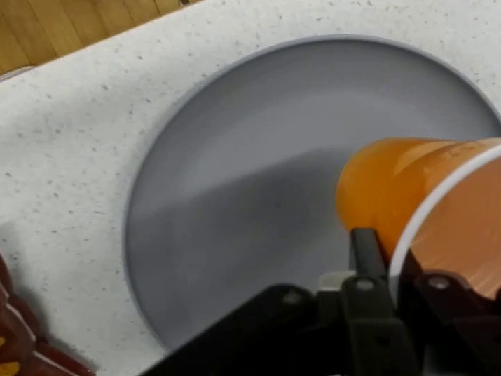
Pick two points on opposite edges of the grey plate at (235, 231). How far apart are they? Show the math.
Physical span ≈ 23.0 cm
Edges: (134, 293), (423, 52)
Span in pixels = √((423 - 134)² + (293 - 52)²) = 376 px
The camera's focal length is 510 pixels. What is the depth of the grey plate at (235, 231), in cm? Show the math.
Distance from the camera = focal length · physical span / span in pixels = 510 · 23.0 / 376 = 31.2 cm
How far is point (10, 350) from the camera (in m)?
0.298
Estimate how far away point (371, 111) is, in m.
0.314
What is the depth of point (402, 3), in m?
0.294
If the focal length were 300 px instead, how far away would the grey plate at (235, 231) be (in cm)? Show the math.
Distance from the camera = focal length · physical span / span in pixels = 300 · 23.0 / 376 = 18.4 cm
